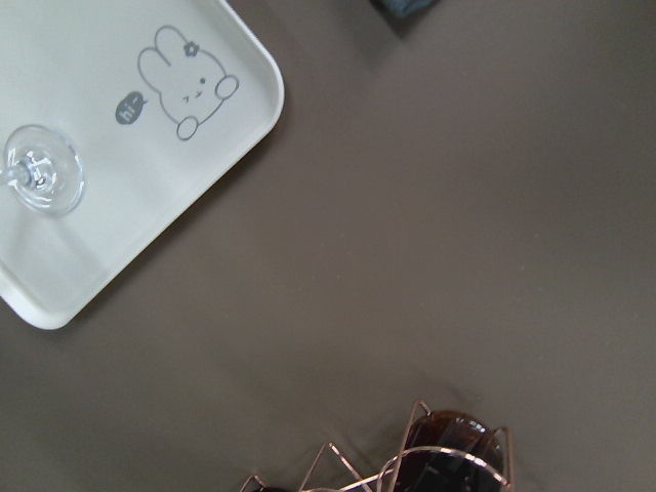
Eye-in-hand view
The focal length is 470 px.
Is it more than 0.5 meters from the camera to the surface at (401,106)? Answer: No
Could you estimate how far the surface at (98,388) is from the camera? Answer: Roughly 0.42 meters
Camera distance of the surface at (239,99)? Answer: Roughly 0.31 meters
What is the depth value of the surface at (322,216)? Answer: Roughly 0.33 meters
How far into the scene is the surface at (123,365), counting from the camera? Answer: Roughly 0.41 meters
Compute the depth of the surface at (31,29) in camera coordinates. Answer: Roughly 0.33 meters
